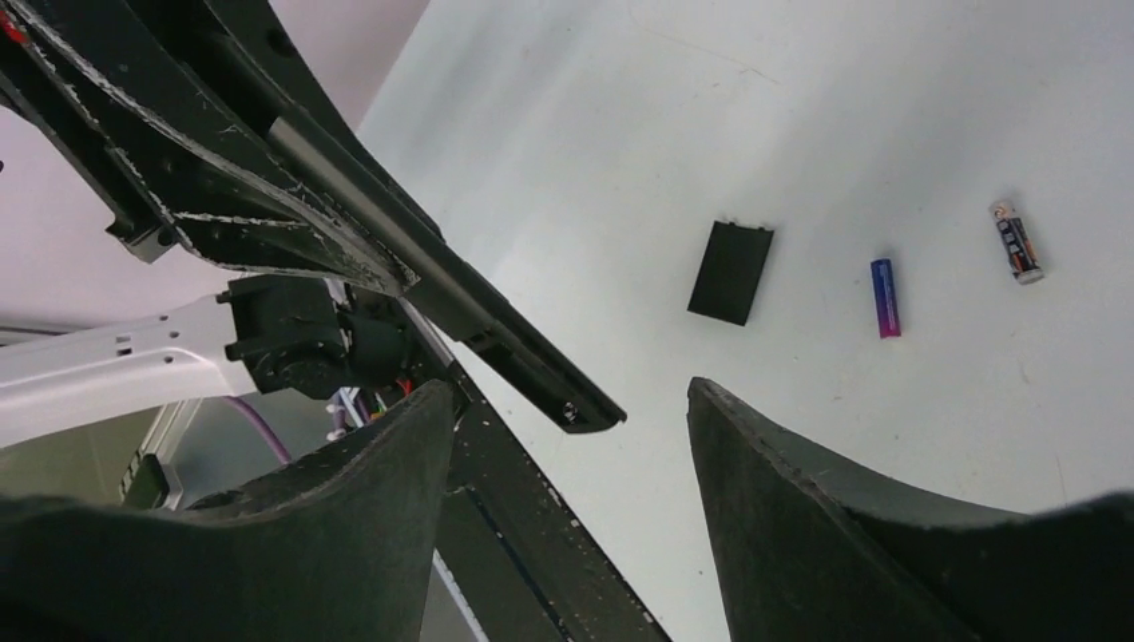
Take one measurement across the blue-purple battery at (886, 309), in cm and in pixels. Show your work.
Real size ≈ 4.1 cm
Edges: (881, 260), (890, 336)
Apparent size = √((890 - 881)² + (336 - 260)²) = 77 px
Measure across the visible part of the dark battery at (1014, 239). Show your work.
Real size ≈ 4.4 cm
Edges: (998, 201), (1032, 282)
Apparent size = √((1032 - 998)² + (282 - 201)²) = 88 px
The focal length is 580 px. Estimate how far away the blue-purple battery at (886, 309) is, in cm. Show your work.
Depth = focal length × real size / apparent size = 580 × 4.1 / 77 = 30.9 cm
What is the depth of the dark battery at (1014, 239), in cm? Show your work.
Depth = focal length × real size / apparent size = 580 × 4.4 / 88 = 29.0 cm
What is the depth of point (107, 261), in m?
0.628
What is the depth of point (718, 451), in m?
0.117
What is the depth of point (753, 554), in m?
0.096
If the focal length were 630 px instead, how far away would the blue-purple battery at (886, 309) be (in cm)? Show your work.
Depth = focal length × real size / apparent size = 630 × 4.1 / 77 = 33.5 cm
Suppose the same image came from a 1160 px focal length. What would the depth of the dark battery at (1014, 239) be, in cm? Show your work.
Depth = focal length × real size / apparent size = 1160 × 4.4 / 88 = 58.0 cm
